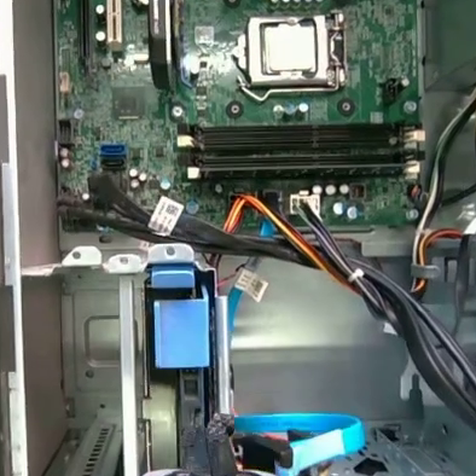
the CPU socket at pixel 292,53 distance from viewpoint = 31.5 cm
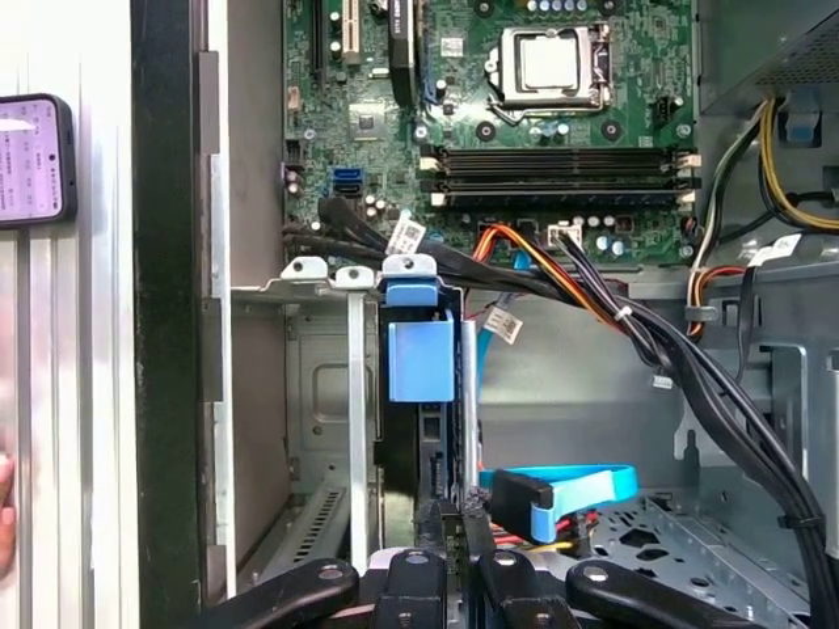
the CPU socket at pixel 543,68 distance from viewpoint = 30.3 cm
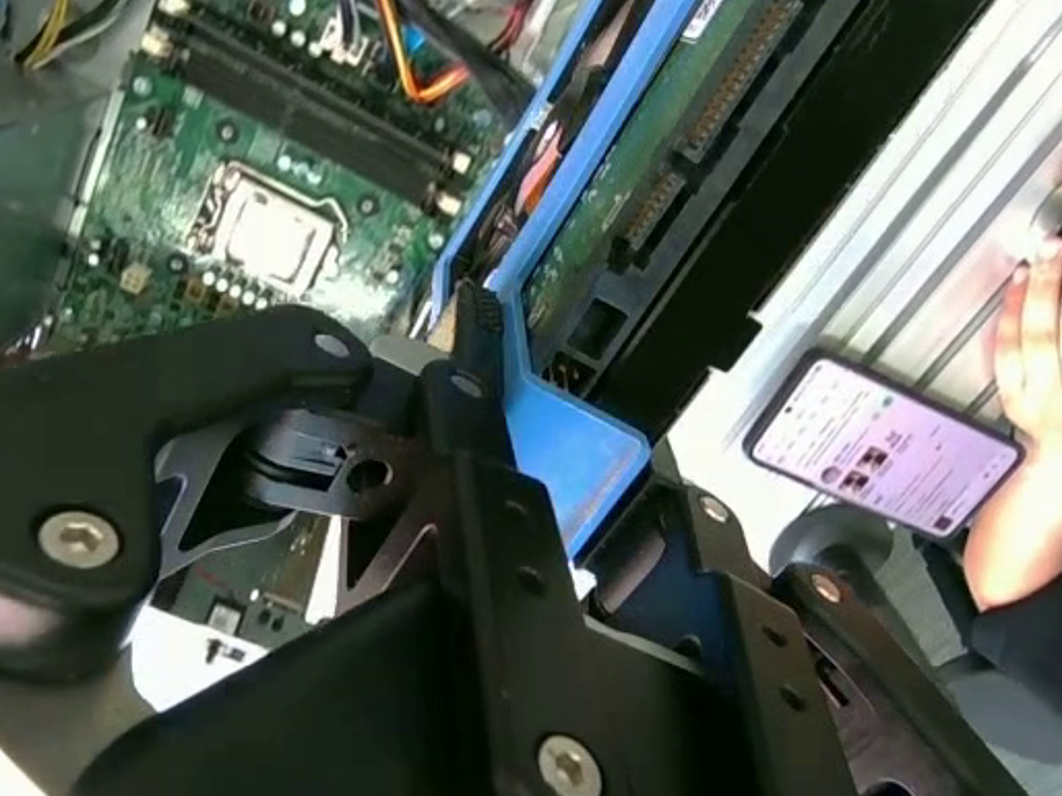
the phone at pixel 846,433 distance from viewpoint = 48.6 cm
